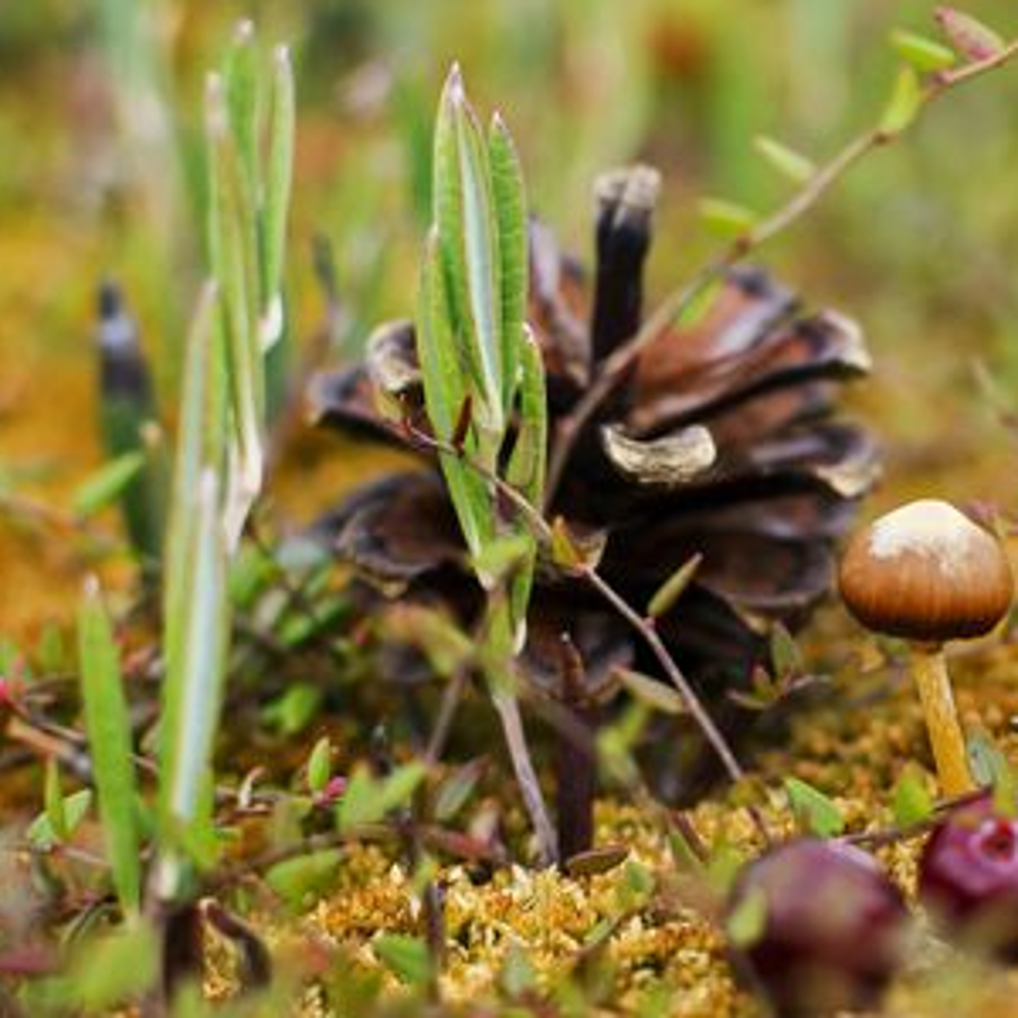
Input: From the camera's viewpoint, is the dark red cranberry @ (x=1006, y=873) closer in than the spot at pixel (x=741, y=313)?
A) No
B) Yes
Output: B)
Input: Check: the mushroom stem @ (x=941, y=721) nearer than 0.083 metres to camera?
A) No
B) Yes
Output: A)
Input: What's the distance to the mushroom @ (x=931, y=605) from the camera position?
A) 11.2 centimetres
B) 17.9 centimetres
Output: B)
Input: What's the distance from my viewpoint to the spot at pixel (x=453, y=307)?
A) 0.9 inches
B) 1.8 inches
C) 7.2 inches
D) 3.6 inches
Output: C)
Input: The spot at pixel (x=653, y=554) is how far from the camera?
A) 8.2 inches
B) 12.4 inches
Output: A)
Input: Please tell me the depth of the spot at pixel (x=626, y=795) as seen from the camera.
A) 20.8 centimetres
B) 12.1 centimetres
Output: A)
